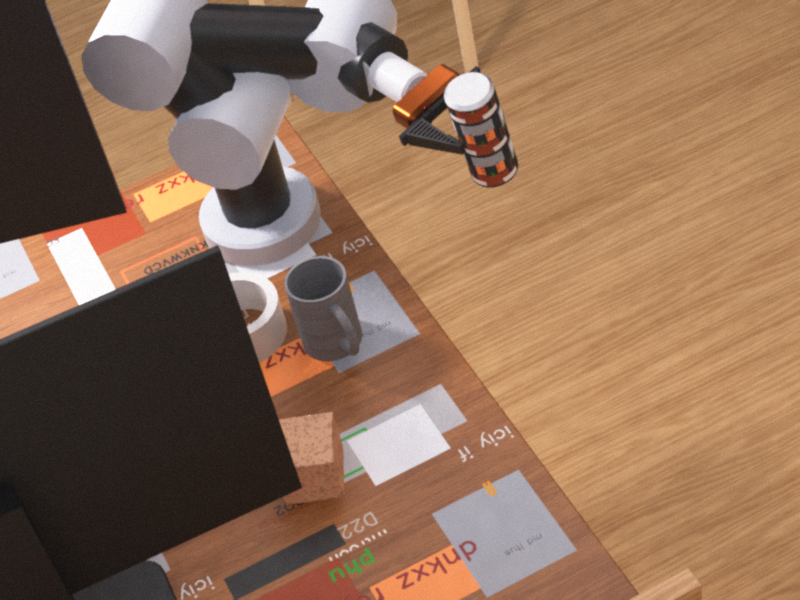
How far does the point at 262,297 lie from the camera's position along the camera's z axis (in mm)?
1938

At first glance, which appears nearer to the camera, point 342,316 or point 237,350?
point 237,350

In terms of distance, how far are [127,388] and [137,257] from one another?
613 millimetres

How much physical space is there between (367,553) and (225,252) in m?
0.454

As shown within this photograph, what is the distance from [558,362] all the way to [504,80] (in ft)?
2.456

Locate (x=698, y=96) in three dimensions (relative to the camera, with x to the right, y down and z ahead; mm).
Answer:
(566, -386, 3325)

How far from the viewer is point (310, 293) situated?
190.2 cm

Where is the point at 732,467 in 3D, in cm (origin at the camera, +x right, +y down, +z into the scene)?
(51.7, 26.1, 272.8)

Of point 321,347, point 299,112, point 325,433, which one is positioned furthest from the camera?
point 299,112

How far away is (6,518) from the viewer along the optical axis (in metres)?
1.461

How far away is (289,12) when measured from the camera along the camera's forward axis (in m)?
1.930

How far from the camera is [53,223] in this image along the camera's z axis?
1.904 meters

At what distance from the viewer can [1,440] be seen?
1.439 metres

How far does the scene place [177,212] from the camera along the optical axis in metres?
2.098

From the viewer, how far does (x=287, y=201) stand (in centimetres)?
201.4

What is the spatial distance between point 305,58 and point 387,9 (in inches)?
4.90

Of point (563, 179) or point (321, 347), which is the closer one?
point (321, 347)

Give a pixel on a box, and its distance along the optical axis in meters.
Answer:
(315,457), 1.731 meters
